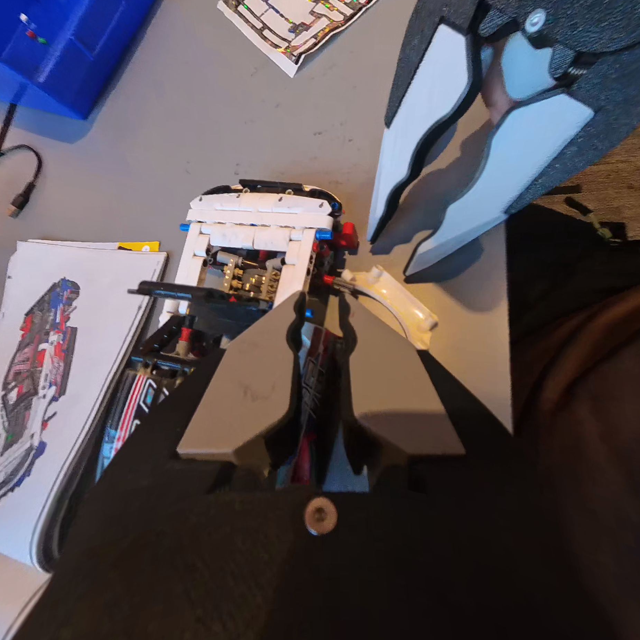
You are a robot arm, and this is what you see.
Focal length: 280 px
1. Need to know if pixel (224, 259) is further from the camera than pixel (30, 122). Answer yes or no.
no
2. need distance pixel (41, 429) to pixel (224, 259)
Roughly is fine.
about 0.21m
3. How much greater is the camera distance to pixel (618, 498) than to pixel (466, 403)? Roughly is fine.
about 0.04m
4. How far away from the viewer does pixel (41, 429) sit? Roughly is fine.
about 0.23m
5. Is pixel (245, 445) nearer than 0.1m to the camera or not? Answer yes or no.
yes
6. From the camera, how far is pixel (331, 242)? Roughly is fine.
about 0.20m
7. Please give distance of pixel (466, 403) from pixel (618, 498). Roughly is fine.
about 0.11m
